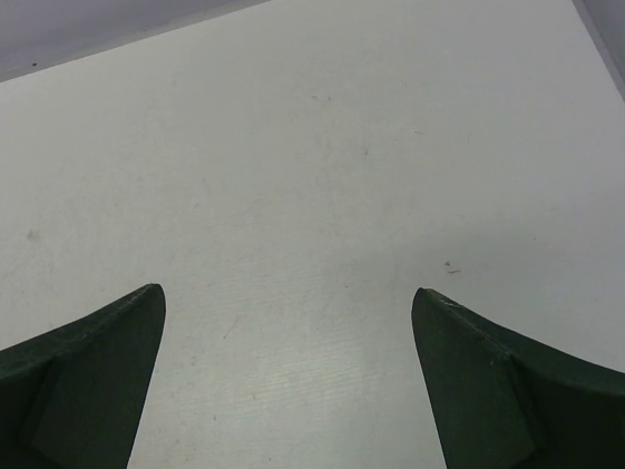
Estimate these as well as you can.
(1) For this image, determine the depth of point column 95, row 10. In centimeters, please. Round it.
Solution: 57 centimeters.
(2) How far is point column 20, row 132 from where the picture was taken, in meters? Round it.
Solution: 0.55 meters.
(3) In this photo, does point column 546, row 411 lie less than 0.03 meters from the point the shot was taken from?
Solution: No.
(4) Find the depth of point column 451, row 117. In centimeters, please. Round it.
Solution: 43 centimeters.
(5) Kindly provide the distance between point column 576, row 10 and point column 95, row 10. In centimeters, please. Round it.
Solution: 57 centimeters.
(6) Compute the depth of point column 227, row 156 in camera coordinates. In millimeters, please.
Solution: 469 millimeters.
